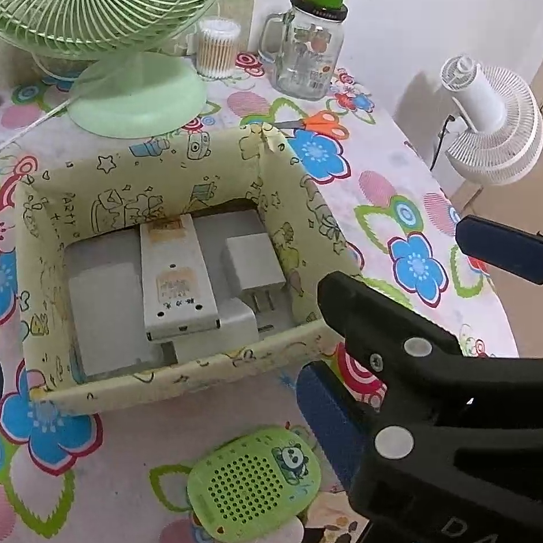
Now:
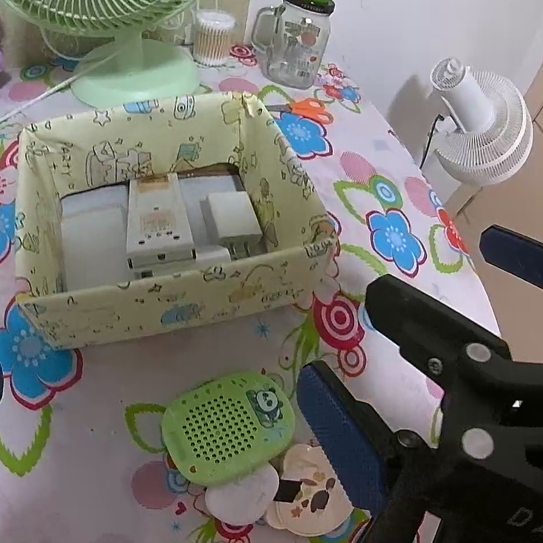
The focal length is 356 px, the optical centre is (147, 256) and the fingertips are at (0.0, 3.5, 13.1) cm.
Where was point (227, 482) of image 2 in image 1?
[253, 538]
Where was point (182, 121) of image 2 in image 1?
[196, 161]
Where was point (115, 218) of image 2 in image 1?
[126, 273]
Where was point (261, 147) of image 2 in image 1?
[284, 187]
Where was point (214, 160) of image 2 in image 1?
[230, 197]
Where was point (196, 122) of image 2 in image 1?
[211, 160]
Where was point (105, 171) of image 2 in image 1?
[112, 219]
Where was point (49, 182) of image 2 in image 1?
[53, 237]
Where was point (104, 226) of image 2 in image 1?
[116, 283]
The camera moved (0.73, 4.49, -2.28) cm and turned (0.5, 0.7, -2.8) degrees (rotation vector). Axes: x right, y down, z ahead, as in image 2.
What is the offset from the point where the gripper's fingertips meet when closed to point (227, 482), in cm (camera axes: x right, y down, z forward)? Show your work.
Match in image 1: (253, 538)
Lens distortion: too large to triangulate
Depth ≈ 20.0 cm
Right of the camera ≈ 5.3 cm
Down from the camera ≈ 15.2 cm
Offset = (right, down, depth) - fingertips = (5.3, 15.2, 20.0) - (0.0, 3.5, 13.1) = (5.3, 11.7, 6.9) cm
Between the fingers? no
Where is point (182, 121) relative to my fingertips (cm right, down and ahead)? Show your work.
Match in image 1: (196, 161)
Lens distortion: too large to triangulate
Depth ≈ 27.5 cm
Right of the camera ≈ 2.8 cm
Down from the camera ≈ -11.0 cm
Offset = (right, down, depth) - fingertips = (2.8, -11.0, 27.5) - (0.0, 3.5, 13.1) = (2.8, -14.5, 14.4) cm
Between the fingers? no
